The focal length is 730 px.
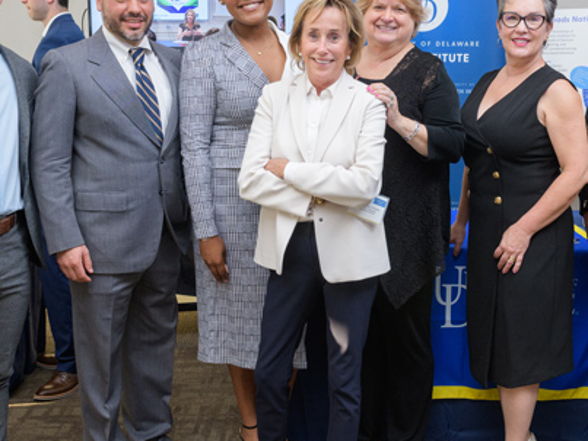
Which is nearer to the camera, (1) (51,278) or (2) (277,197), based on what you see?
(2) (277,197)

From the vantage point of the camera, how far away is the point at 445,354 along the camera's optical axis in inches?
109

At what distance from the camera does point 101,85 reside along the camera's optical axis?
234cm

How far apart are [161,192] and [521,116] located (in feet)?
3.88

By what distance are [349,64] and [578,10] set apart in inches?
102

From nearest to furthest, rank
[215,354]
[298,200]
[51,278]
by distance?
[298,200], [215,354], [51,278]

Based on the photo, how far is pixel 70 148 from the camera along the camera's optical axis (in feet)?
7.67

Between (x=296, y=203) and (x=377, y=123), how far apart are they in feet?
1.08

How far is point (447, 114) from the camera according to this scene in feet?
7.64

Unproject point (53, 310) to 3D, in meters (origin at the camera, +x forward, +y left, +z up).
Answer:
(3.73, 1.17, -0.44)

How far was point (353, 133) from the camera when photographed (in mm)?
2120

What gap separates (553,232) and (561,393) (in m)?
0.78

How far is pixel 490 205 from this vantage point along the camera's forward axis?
234cm

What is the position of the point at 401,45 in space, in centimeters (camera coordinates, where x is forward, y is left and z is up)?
(242, -36, 58)

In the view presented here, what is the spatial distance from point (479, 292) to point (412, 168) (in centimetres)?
47

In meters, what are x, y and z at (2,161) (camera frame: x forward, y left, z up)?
(2.27, 0.86, 0.18)

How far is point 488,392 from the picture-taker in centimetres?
277

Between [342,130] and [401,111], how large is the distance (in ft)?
1.04

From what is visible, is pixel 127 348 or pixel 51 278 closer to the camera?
pixel 127 348

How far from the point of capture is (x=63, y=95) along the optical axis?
7.57 feet

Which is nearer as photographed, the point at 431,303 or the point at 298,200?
the point at 298,200

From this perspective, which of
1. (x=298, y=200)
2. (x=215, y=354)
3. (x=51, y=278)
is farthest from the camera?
(x=51, y=278)

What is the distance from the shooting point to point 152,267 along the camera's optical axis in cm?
257
